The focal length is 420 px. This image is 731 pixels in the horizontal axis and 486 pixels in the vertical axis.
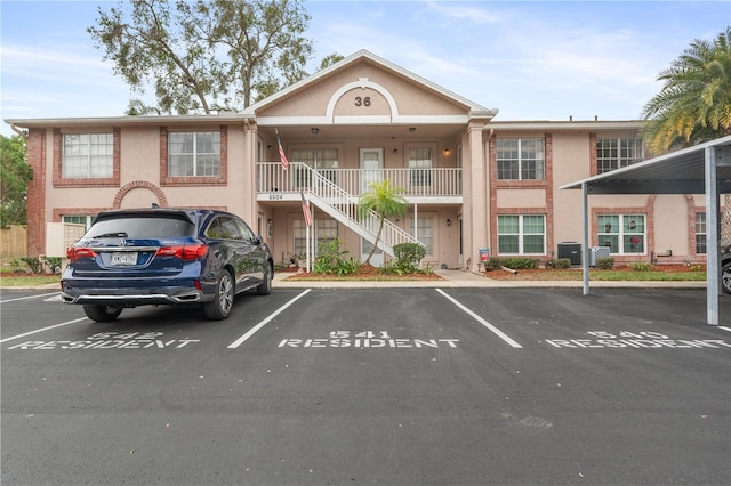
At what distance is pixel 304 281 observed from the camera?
12.4 metres

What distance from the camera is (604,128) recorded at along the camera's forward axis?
16.5m

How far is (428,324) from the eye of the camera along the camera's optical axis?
21.9 feet

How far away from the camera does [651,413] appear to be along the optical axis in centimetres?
332

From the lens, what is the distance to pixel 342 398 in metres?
3.64

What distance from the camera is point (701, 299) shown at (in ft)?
30.0

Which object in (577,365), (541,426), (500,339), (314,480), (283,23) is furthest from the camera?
(283,23)

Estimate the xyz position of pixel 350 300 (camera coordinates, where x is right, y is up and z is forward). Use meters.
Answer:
(-0.33, -1.24, 9.04)

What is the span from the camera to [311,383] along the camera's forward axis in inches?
158

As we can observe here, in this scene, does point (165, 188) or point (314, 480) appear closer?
point (314, 480)

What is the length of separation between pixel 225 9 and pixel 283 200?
1546 centimetres

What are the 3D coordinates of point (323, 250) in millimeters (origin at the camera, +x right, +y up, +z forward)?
(-1479, -263, 14922)

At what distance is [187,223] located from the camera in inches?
252

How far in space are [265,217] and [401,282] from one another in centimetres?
757

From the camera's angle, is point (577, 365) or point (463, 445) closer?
point (463, 445)

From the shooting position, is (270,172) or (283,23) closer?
(270,172)

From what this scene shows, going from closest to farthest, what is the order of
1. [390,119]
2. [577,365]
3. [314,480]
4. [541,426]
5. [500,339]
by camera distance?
[314,480], [541,426], [577,365], [500,339], [390,119]

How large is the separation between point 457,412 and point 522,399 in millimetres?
661

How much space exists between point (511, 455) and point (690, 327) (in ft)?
18.1

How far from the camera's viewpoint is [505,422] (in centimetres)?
316

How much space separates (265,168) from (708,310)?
47.2 ft

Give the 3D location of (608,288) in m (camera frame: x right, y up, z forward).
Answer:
(6.42, -1.19, 11.12)

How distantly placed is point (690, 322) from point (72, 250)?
31.5 feet
